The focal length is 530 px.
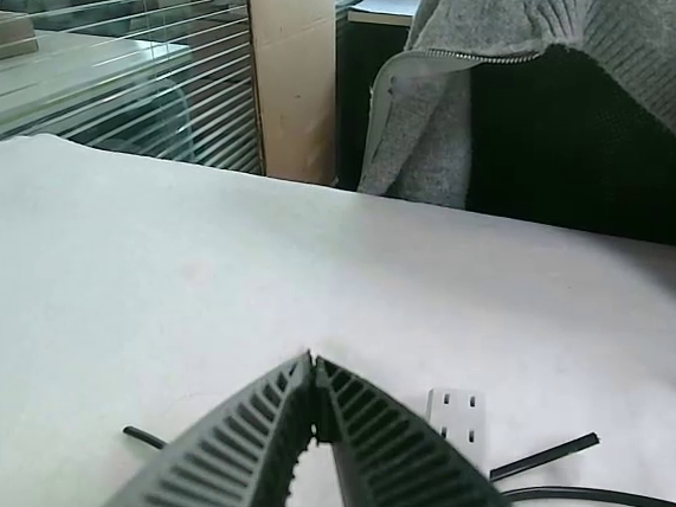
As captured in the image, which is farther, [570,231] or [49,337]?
[570,231]

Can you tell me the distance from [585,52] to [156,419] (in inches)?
14.24

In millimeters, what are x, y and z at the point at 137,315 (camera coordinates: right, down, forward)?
(-126, 39, 339)

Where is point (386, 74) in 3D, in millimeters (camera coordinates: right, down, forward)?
(36, -134, 403)

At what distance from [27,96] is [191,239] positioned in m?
0.405

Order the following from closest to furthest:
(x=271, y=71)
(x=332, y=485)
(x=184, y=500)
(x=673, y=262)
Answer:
(x=184, y=500)
(x=332, y=485)
(x=673, y=262)
(x=271, y=71)

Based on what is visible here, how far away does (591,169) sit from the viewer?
0.450 m

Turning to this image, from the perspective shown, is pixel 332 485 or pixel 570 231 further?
pixel 570 231

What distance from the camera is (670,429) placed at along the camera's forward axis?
274 millimetres

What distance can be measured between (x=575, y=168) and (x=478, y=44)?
0.168 meters

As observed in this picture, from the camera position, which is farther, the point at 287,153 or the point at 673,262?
the point at 287,153

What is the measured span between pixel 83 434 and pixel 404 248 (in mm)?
251

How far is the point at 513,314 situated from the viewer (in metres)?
0.350

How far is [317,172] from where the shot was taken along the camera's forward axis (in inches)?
56.39

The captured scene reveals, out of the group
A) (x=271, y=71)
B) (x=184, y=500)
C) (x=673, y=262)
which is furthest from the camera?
(x=271, y=71)

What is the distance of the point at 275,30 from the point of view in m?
1.099

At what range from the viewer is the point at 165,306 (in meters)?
0.347

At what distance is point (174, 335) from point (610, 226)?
0.374 m

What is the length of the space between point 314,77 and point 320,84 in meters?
0.036

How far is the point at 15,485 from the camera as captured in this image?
0.239 meters

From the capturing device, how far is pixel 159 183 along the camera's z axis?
0.500m

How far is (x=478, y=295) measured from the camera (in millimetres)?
367

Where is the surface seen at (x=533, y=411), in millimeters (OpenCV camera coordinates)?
(103, 84, 282)
